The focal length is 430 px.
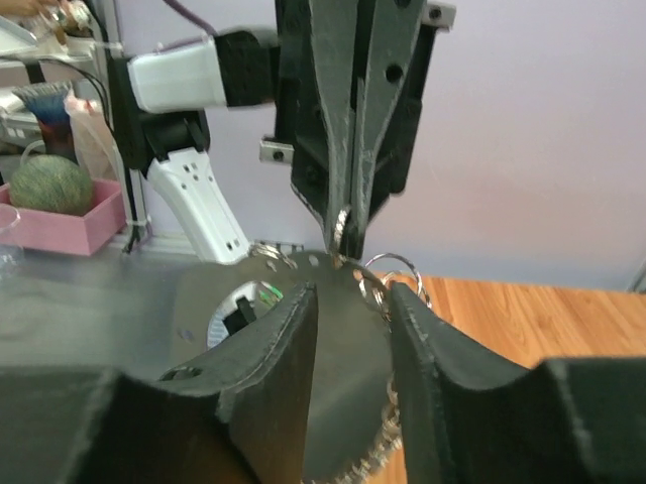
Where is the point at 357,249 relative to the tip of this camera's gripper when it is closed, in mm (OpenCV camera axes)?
(7, -14, 7)

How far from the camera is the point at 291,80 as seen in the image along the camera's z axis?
8.16 inches

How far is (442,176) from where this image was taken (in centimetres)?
75.1

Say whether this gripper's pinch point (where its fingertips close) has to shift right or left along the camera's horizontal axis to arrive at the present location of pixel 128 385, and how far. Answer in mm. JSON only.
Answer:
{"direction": "left", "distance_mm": 21}

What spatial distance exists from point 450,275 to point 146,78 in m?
0.653

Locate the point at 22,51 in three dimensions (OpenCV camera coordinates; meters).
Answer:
(-0.267, -0.170, 0.404)

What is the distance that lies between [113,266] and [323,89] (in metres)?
0.678

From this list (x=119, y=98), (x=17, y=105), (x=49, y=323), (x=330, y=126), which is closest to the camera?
(x=330, y=126)

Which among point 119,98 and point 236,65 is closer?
point 236,65

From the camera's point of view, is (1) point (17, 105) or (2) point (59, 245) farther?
(1) point (17, 105)

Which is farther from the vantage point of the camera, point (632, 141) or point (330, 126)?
point (632, 141)

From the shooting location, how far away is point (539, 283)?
87.8cm

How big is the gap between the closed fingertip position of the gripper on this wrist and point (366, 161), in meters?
0.051

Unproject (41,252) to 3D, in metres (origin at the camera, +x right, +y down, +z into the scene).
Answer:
(-0.466, 0.018, 0.755)

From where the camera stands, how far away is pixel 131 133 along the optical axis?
0.489m

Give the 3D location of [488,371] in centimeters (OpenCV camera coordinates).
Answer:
(2.8, 2.2, 7.1)

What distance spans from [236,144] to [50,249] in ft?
1.143

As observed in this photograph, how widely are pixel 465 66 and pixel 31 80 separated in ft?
2.007

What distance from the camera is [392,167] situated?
0.218m

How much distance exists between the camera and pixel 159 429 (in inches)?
1.52

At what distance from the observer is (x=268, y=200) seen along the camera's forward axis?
2.590 ft

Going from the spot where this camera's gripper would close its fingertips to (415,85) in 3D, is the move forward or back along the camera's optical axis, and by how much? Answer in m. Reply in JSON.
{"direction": "forward", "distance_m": 0.065}

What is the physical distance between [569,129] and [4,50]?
75.4cm

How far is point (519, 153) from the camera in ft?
2.368

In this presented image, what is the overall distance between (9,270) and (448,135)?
0.735 metres

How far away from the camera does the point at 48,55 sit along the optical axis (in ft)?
2.012

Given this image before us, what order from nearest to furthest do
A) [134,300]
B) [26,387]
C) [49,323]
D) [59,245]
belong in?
[26,387], [49,323], [134,300], [59,245]
